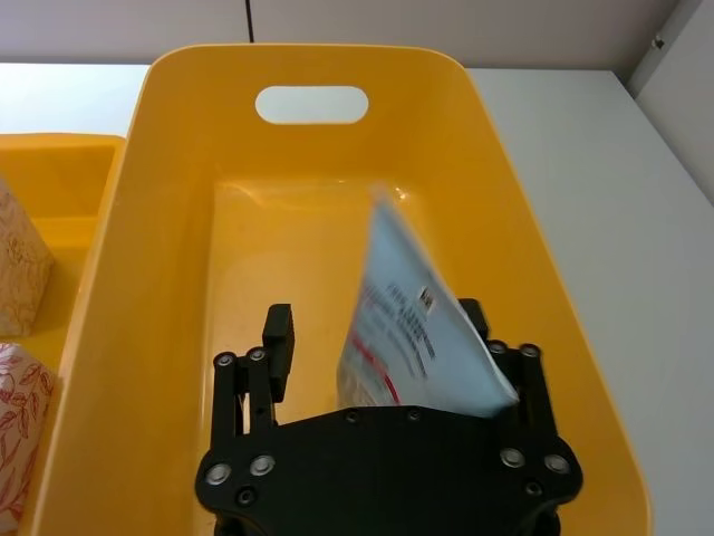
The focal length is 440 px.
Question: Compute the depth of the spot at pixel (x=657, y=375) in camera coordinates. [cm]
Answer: 28.1 cm

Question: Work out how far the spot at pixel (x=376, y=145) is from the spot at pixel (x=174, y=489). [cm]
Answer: 26.5 cm

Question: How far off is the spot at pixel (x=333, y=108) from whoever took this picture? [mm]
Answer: 423 mm

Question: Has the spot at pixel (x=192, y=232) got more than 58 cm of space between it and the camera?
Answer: No

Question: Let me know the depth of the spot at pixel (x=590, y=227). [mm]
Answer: 349 mm

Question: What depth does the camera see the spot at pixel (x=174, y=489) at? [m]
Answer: 0.215 m

